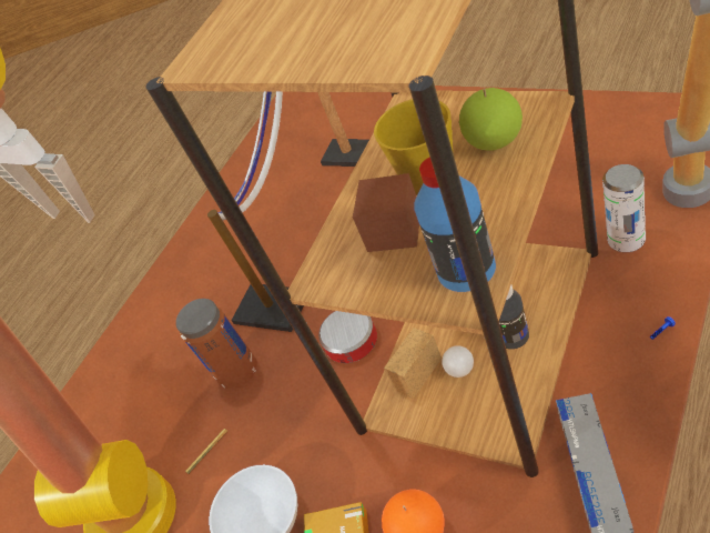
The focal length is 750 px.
How much extra distance from the camera does the can at [347, 337] have compared with the cube at [386, 213]? 0.327m
Measure how far the can at [347, 337] and the ball at [457, 361] are from each other. 0.181m
So how far away from us is the ball at [457, 361] in this picture? 1.011m
From the camera, how far is pixel [316, 108]? 1.580m
